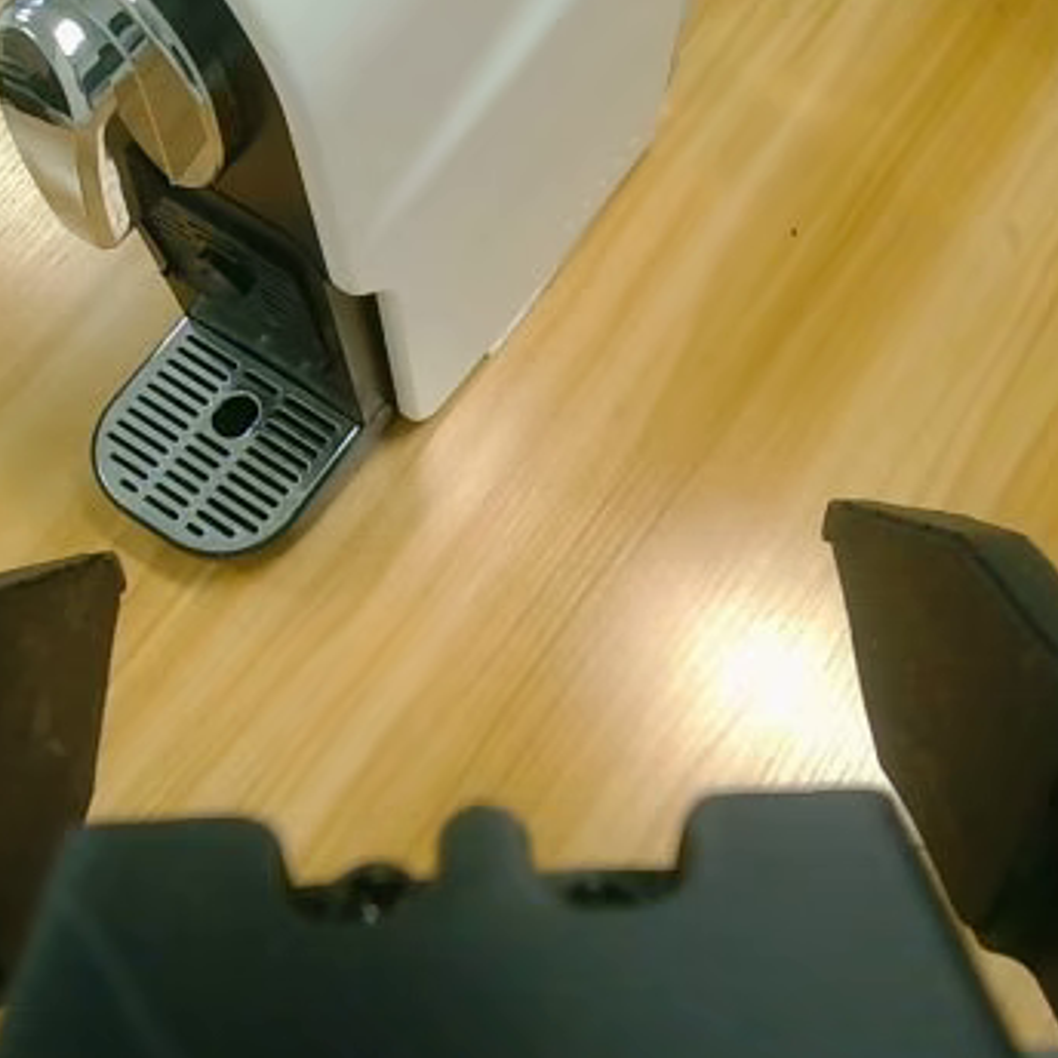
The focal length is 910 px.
| the metal drip grate span across | 82 mm. |
| measured depth of the metal drip grate | 337 mm. |
